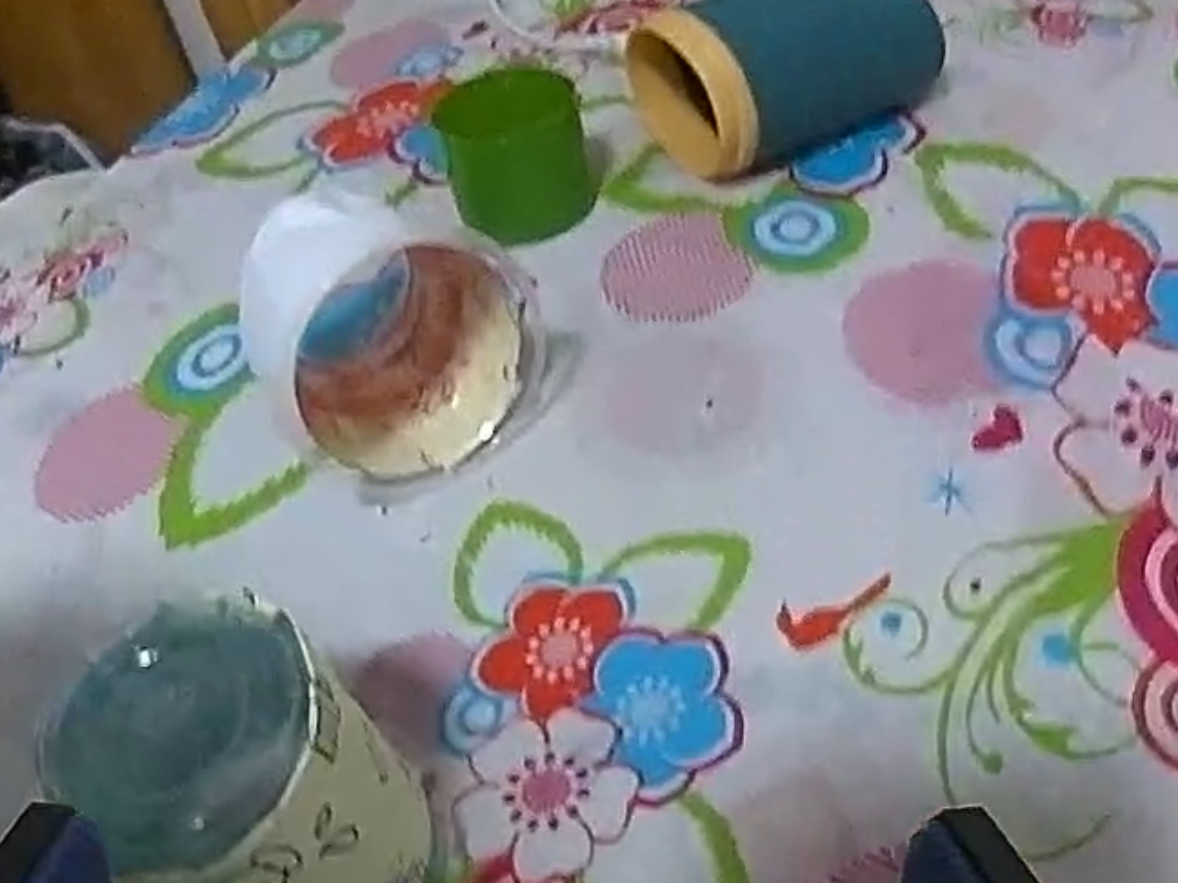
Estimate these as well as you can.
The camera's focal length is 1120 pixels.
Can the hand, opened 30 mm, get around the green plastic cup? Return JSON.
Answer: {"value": false}
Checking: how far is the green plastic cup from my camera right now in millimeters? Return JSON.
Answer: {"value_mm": 358}
